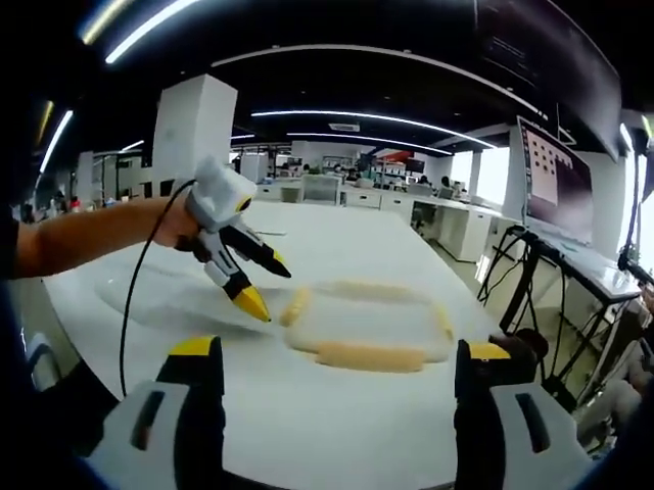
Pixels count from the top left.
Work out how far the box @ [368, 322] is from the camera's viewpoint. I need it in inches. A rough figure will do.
11 inches

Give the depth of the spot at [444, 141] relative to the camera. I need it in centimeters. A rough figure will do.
507 centimeters

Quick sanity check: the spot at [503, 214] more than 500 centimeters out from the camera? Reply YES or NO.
NO

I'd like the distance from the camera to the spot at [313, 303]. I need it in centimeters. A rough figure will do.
31 centimeters

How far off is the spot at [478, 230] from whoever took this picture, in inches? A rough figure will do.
98 inches

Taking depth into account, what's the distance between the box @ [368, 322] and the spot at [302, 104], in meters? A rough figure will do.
5.25 meters

